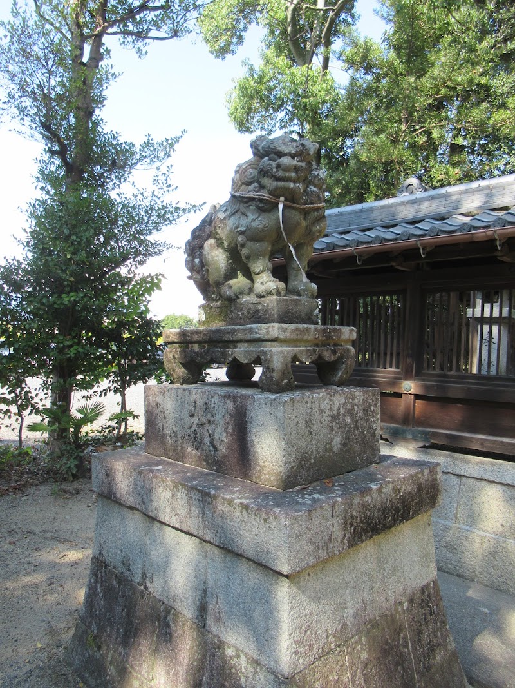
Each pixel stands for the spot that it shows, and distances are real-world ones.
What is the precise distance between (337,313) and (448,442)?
1728 millimetres

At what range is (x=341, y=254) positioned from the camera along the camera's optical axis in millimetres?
4402

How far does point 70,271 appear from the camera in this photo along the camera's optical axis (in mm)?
6125

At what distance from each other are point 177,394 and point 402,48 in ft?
47.0

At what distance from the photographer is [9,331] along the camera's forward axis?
6195mm

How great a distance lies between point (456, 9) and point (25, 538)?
15.2m

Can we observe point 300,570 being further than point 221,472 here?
No

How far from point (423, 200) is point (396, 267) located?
1709 mm

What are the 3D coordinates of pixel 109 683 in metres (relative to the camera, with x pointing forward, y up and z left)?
(2.54, -1.77, 0.77)

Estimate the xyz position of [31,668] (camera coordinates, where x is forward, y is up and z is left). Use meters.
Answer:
(2.80, -1.86, 1.30)

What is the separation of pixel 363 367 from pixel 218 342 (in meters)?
2.81

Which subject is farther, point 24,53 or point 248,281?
point 24,53

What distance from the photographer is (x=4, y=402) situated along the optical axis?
633 centimetres

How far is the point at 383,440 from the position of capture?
198 inches

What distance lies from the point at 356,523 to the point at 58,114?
684cm

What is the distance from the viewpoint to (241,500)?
6.49 ft

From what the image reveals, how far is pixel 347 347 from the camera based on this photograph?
258 centimetres

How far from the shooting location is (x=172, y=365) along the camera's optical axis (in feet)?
9.16

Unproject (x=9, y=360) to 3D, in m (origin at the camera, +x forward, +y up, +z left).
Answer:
(6.19, -0.20, 3.14)

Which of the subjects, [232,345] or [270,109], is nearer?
[232,345]

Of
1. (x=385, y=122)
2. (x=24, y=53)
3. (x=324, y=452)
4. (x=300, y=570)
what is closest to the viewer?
(x=300, y=570)

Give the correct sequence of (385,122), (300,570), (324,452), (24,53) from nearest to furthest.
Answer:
(300,570) < (324,452) < (24,53) < (385,122)

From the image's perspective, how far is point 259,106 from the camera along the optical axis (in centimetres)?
1450
